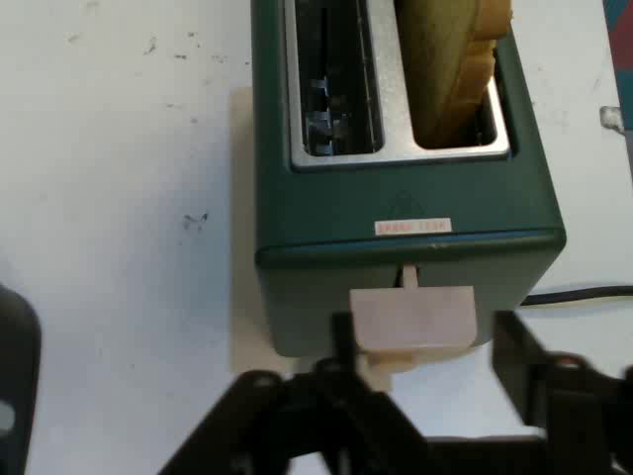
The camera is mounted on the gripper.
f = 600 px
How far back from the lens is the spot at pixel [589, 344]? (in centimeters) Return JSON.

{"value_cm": 39.4}

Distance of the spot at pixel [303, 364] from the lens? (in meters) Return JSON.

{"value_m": 0.392}

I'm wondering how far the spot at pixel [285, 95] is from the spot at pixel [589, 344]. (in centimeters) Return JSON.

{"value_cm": 26.5}

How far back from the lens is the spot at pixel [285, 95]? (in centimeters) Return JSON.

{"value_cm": 27.1}

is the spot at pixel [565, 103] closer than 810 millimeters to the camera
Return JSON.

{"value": true}

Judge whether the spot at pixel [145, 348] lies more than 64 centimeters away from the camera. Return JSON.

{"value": false}

